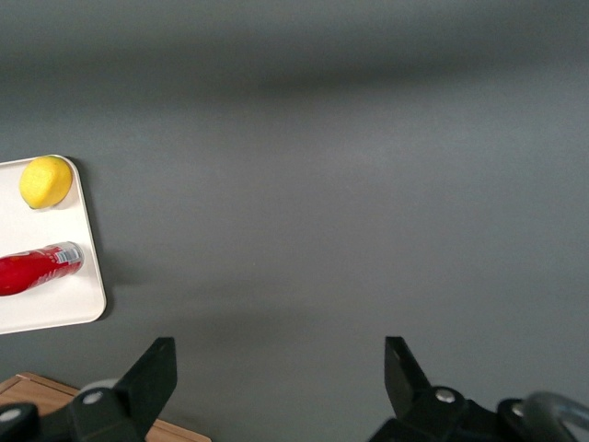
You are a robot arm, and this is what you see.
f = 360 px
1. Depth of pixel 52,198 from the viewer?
523 millimetres.
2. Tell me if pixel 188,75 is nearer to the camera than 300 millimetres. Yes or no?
No.
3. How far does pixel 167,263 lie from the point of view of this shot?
554 millimetres.
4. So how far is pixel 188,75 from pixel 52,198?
272 millimetres.
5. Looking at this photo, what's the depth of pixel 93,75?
526 millimetres.
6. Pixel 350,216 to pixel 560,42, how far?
388 millimetres.
